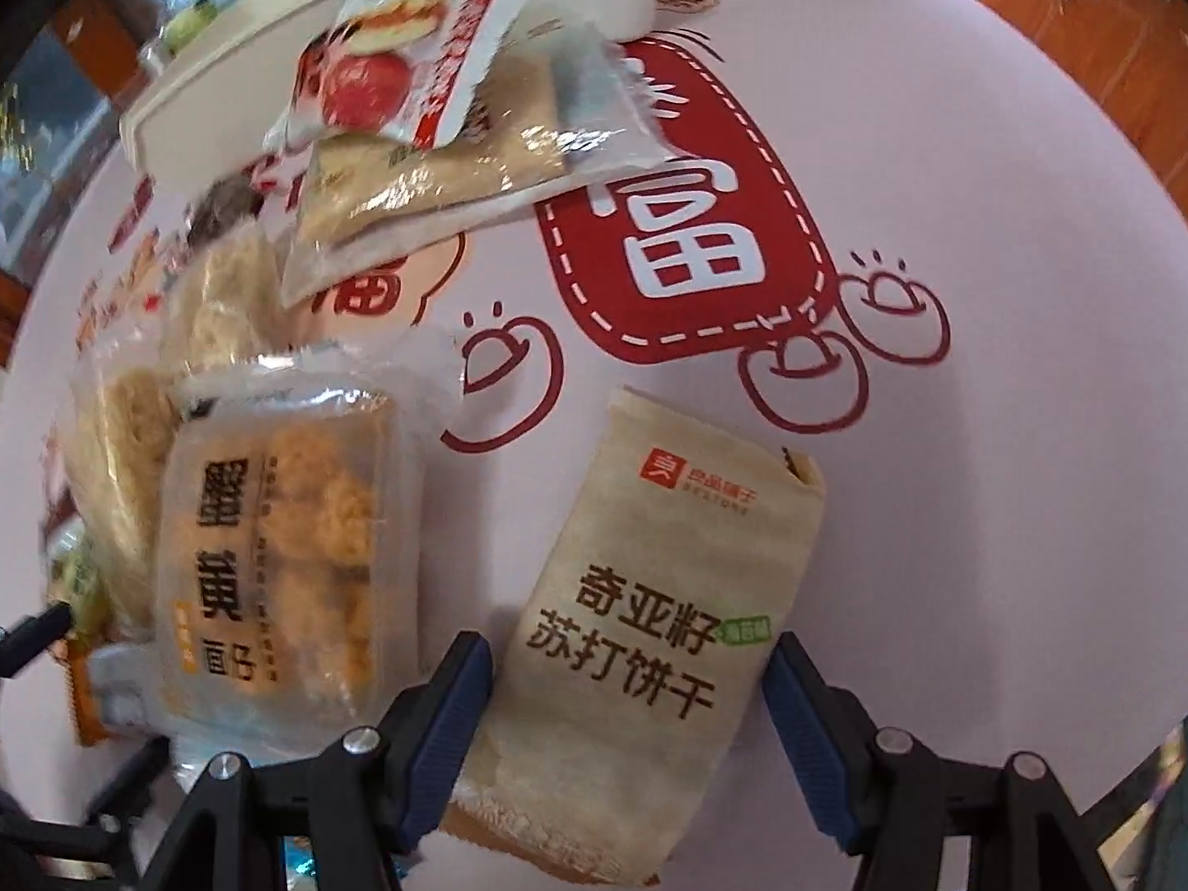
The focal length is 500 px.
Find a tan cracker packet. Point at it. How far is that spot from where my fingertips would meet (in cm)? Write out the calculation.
Where the fingertips would meet: pixel (629, 647), depth ≈ 12.9 cm
Tan cracker packet: pixel (649, 626), depth ≈ 11.1 cm
Ahead = object depth − fingertip depth = 11.1 − 12.9 = -1.8 cm
Right of the fingertips ≈ 0.4 cm
Down from the fingertips ≈ -1.0 cm
Total distance = √(ahead² + right² + down²) = √((-1.8)² + 0.4² + (-1.0)²) = 2.1 cm
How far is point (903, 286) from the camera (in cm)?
14.1
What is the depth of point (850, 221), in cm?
14.6
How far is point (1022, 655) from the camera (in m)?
0.12
